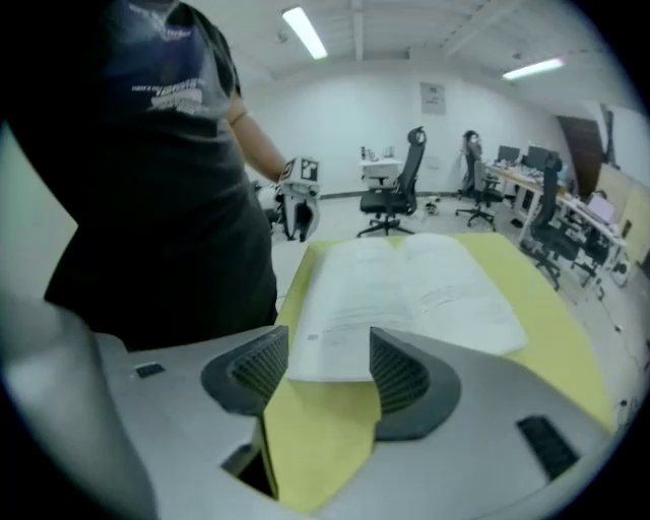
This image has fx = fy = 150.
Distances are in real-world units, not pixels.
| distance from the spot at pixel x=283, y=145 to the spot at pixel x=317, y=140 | 0.75 m |
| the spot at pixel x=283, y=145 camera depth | 2.81 m |
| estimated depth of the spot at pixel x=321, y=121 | 2.41 m |
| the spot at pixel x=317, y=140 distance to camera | 2.65 m |
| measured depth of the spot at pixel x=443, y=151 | 2.13 m |
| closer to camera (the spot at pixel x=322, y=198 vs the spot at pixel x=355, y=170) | the spot at pixel x=355, y=170 |
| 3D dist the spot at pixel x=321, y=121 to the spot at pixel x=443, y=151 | 2.40 m |
